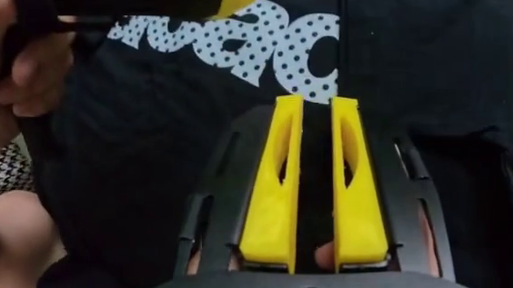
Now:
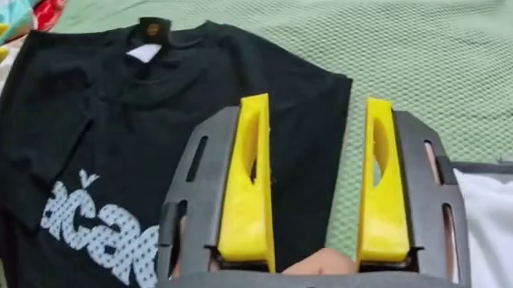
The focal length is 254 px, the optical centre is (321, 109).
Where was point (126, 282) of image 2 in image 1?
[255, 82]
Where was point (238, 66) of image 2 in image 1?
out of view
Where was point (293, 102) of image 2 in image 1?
out of view
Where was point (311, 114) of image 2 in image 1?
out of view
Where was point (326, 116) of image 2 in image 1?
out of view
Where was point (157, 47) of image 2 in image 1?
out of view
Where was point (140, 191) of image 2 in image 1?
out of view
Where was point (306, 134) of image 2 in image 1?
out of view
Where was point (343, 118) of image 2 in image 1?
out of view
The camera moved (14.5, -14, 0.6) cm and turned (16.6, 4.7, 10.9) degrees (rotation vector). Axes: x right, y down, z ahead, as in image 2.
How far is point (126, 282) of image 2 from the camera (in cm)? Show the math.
In image 1: (255, 82)
Lens distortion: too large to triangulate
Depth by eye ≈ 19.3 cm
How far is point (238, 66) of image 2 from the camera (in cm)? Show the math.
In image 1: out of view, so can't triangulate
Depth by eye ≈ 31.1 cm
